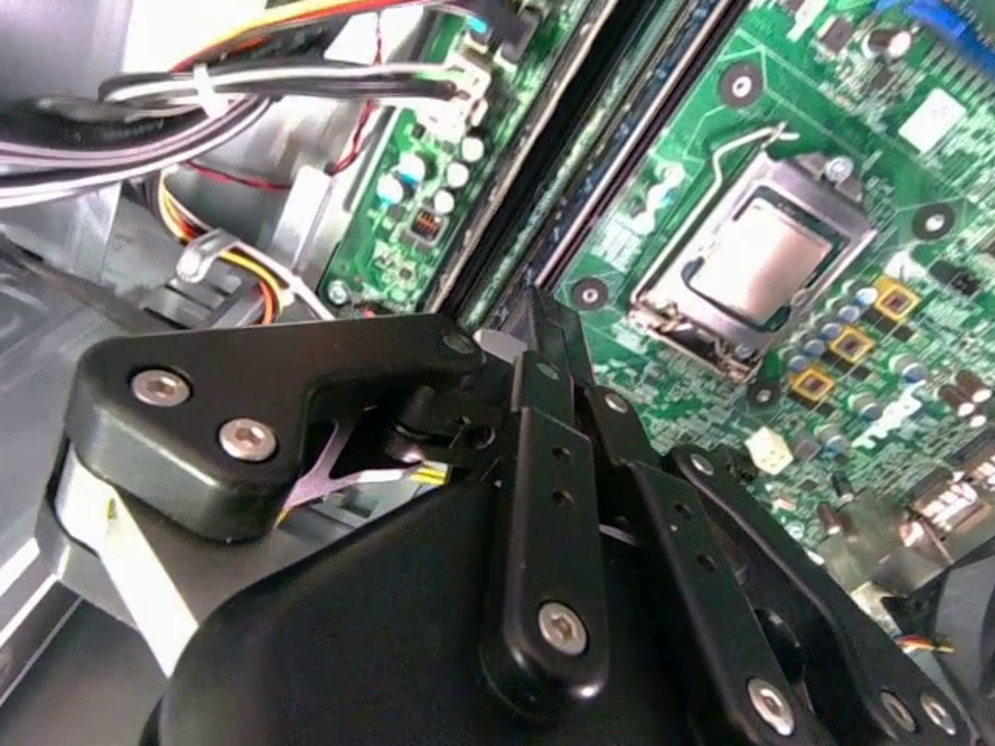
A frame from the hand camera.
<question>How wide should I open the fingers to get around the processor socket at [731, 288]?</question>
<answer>2.6 in</answer>
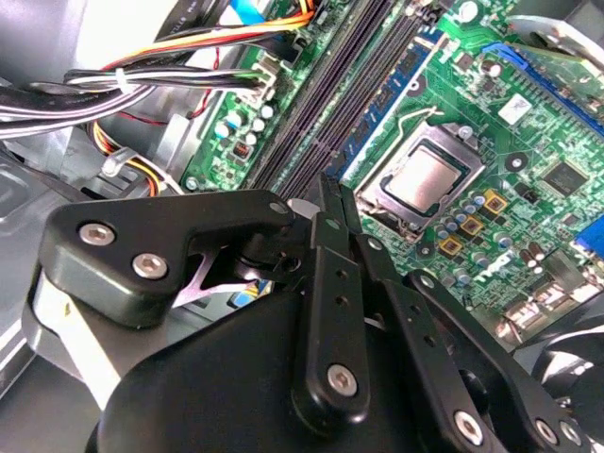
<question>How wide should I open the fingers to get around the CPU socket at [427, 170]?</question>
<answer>2.6 in</answer>
